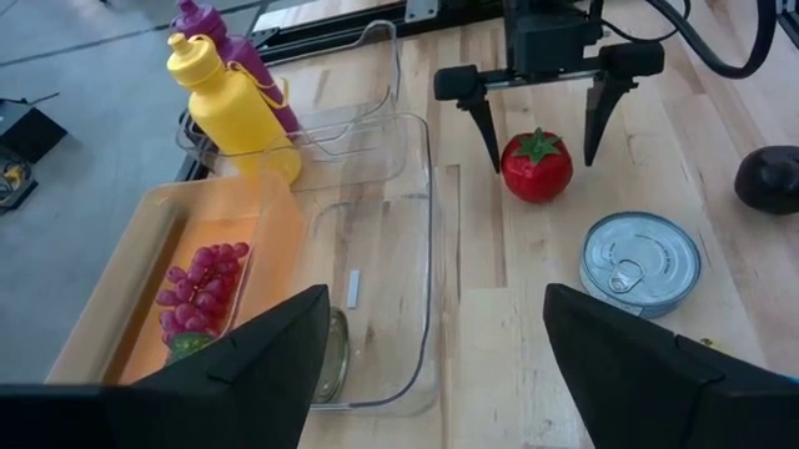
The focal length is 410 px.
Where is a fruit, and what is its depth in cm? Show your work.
Pixel: (537, 160)
Opposite edges: (525, 133), (548, 199)
Apparent size = √((548 - 525)² + (199 - 133)²) = 70 px
Physical size ≈ 6.6 cm
Depth = focal length × physical size / apparent size = 410 × 6.6 / 70 = 38.7 cm
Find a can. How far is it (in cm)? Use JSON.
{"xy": [639, 261], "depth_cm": 32.1}
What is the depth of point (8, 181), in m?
2.345
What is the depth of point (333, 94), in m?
0.598
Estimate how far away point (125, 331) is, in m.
0.437
